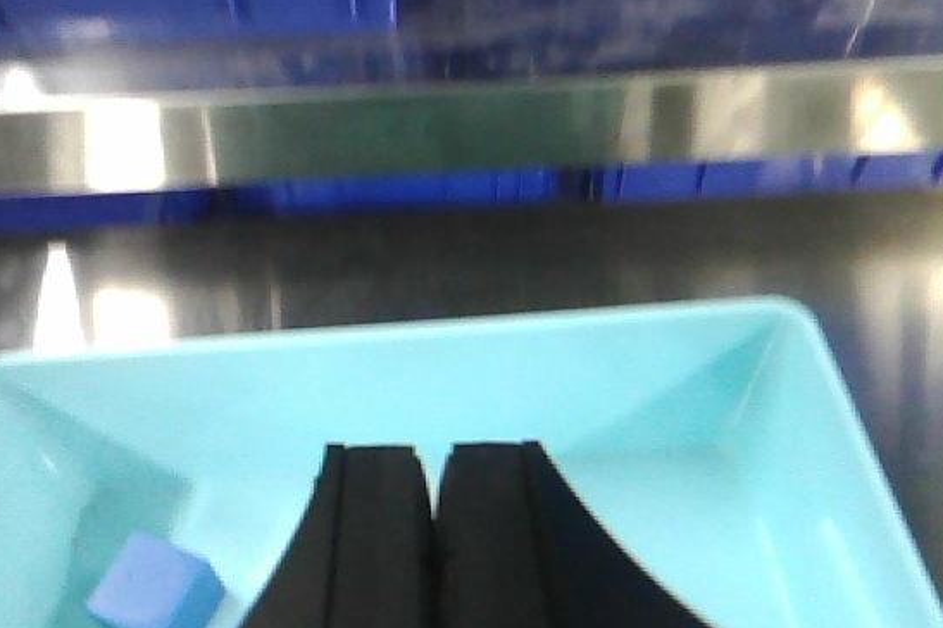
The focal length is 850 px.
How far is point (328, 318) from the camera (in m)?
0.46
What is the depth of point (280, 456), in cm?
37.6
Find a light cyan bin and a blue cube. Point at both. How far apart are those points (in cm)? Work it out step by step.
Light cyan bin: at (700, 423), depth ≈ 37.6 cm
Blue cube: at (161, 592), depth ≈ 32.4 cm
Difference across the image ≈ 22.7 cm
Depth difference = 37.6 - 32.4 = 5.2 cm
Total distance = √(difference across the image² + depth difference²) = √(22.7² + 5.2²) = 23.3 cm
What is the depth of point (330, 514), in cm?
9.4
